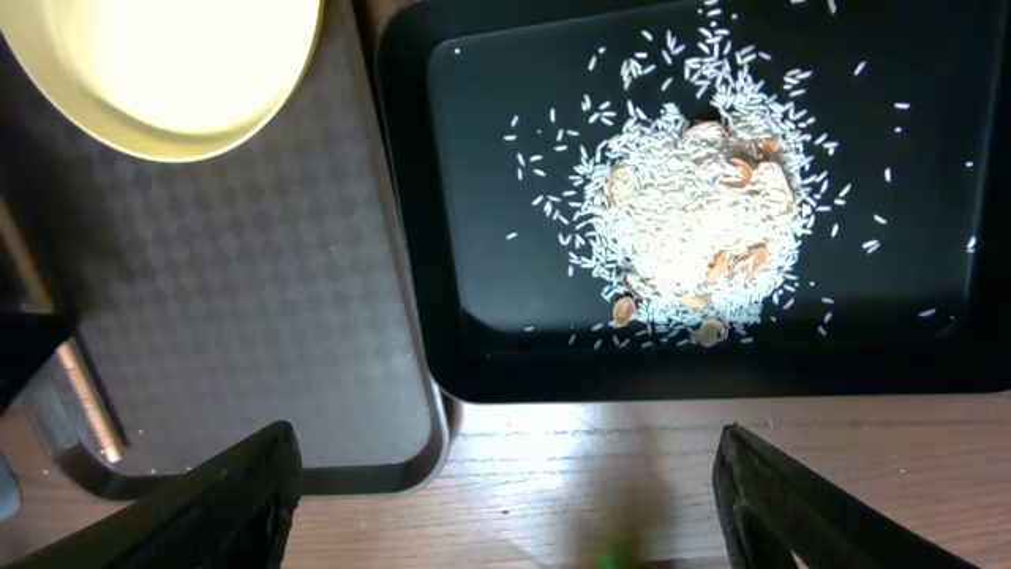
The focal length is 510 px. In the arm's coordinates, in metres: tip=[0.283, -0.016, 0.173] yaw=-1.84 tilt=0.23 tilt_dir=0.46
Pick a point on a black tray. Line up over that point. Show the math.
Black tray: pixel (479, 60)
Spot straight below the gripper: (555, 260)
Error right in the picture: about -0.041 m
Error up in the picture: about 0.099 m
Picture right, in the arm's axes = (cos(yaw), sin(yaw)) = (cos(-1.84), sin(-1.84)) = (-0.266, -0.964)
Picture up, in the arm's axes = (-sin(yaw), cos(yaw)) = (0.964, -0.266)
Move = error right * picture right + error up * picture up = -0.041 * (-0.266, -0.964) + 0.099 * (0.964, -0.266) = (0.106, 0.013) m
New position = tip + move = (0.283, -0.016) + (0.106, 0.013) = (0.389, -0.003) m
Length of the move = sqrt(0.106^2 + 0.013^2) = 0.107 m
Lined up already (within 0.02 m)? 0.107 >= 0.02, so no
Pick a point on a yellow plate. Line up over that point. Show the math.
Yellow plate: pixel (169, 73)
Spot straight below the gripper: (555, 260)
Error right in the picture: about -0.214 m
Error up in the picture: about 0.095 m
Picture right, in the arm's axes = (cos(yaw), sin(yaw)) = (cos(-1.84), sin(-1.84)) = (-0.266, -0.964)
Picture up, in the arm's axes = (-sin(yaw), cos(yaw)) = (0.964, -0.266)
Move = error right * picture right + error up * picture up = -0.214 * (-0.266, -0.964) + 0.095 * (0.964, -0.266) = (0.149, 0.181) m
New position = tip + move = (0.283, -0.016) + (0.149, 0.181) = (0.432, 0.165) m
Length of the move = sqrt(0.149^2 + 0.181^2) = 0.234 m
Lined up already (within 0.02 m)? 0.234 >= 0.02, so no
